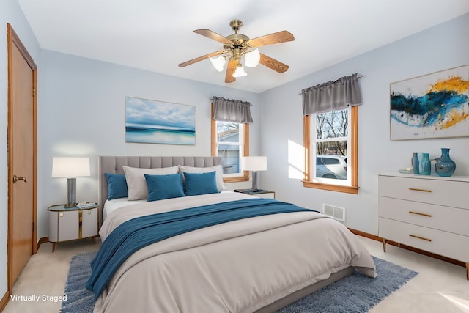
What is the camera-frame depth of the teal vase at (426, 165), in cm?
265.2
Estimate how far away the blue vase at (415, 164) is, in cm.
276.3
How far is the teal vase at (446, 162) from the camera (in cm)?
246.9
